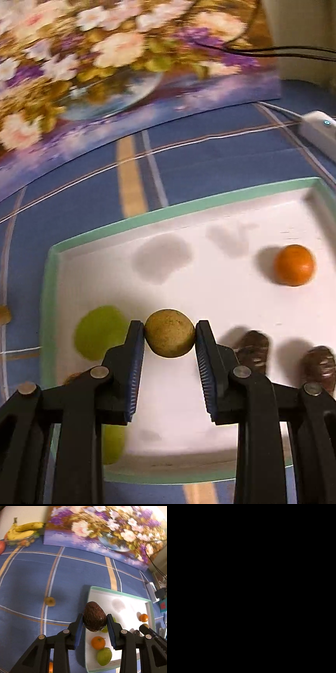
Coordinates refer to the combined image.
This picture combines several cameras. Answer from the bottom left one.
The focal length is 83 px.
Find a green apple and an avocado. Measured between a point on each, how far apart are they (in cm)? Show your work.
Green apple: at (104, 656), depth: about 15.0 cm
Avocado: at (94, 617), depth: about 10.5 cm
Gap in the image plane: about 11.6 cm
Depth gap = 15.0 - 10.5 = 4.5 cm
Distance = sqrt(gap in the image plane^2 + depth gap^2) = sqrt(11.6^2 + 4.5^2) = 12.4 cm
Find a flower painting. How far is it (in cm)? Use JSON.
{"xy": [106, 525], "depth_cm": 24.1}
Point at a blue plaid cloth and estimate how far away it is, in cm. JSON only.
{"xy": [24, 579], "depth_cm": 18.2}
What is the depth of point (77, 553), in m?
0.303
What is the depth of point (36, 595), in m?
0.183
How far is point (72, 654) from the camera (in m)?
0.158
